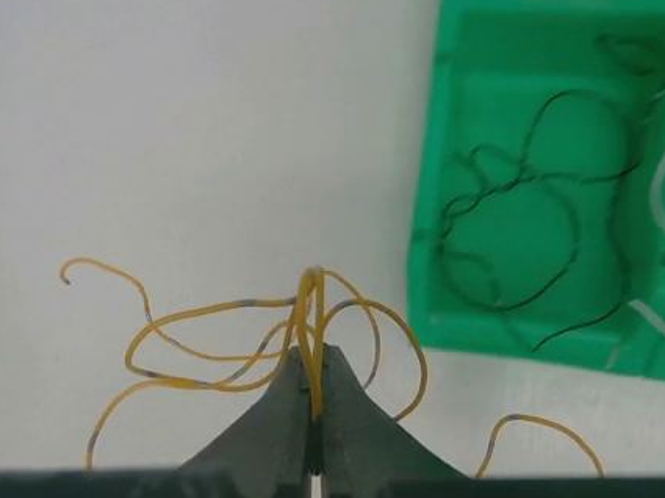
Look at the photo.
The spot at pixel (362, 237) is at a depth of 38.3 cm.
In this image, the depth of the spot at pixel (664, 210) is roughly 27.3 cm.
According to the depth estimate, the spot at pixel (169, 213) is 41.7 cm from the camera.
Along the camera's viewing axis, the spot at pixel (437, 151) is 30.1 cm out.
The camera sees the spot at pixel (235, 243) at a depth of 40.3 cm.
